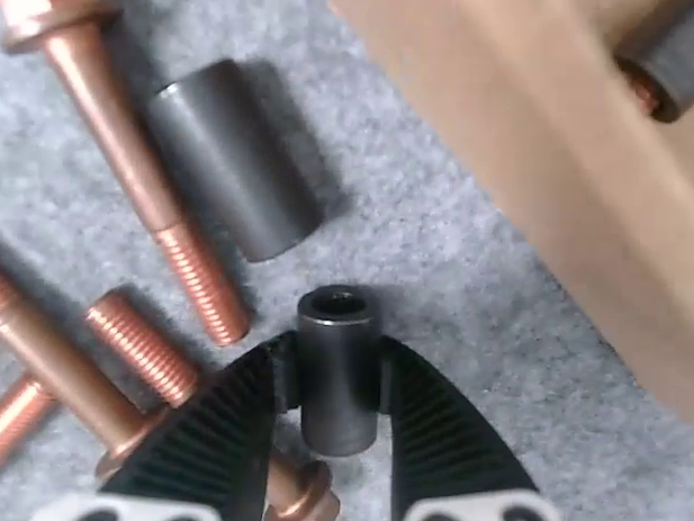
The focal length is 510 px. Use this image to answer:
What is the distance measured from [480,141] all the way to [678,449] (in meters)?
0.12

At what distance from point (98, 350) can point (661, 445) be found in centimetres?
15.2

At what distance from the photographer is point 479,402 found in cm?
13.7

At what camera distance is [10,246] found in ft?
0.35

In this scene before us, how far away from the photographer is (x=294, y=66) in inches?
4.03

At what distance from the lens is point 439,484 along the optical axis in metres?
0.08

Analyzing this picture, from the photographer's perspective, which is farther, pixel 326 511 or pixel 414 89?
pixel 326 511

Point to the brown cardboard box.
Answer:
(516, 140)

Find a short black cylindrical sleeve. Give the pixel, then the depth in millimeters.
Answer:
[339,410], 111 millimeters

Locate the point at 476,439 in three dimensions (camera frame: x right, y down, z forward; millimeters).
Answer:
(23, 32, 92)

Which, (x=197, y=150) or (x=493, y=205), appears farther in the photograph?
(x=493, y=205)

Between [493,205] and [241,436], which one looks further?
[493,205]

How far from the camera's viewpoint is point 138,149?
9.5cm

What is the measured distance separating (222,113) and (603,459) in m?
0.14

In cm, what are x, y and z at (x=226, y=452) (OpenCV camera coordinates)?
(-2.1, 3.4, 9.1)

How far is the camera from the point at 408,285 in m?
0.12

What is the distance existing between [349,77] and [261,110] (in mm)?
21

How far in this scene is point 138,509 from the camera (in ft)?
0.24

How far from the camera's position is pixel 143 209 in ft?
0.32
